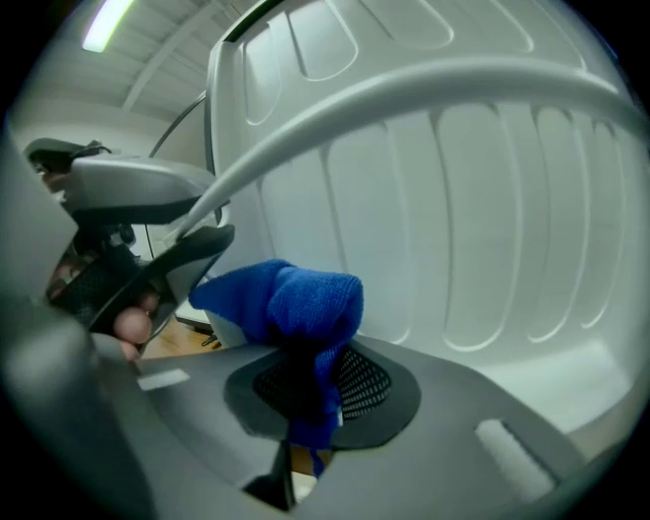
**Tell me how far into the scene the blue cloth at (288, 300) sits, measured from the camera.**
0.082 metres

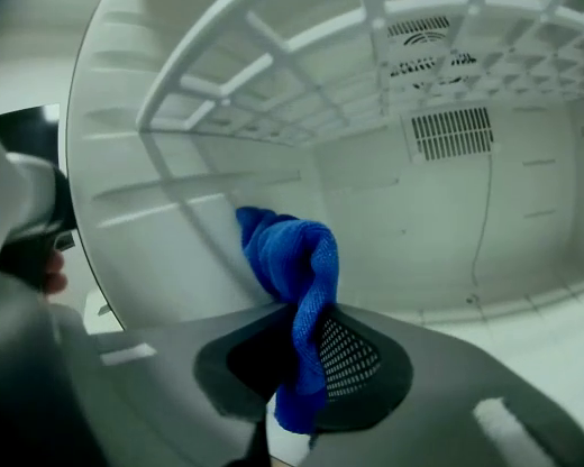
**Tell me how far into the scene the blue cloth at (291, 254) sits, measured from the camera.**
0.094 metres

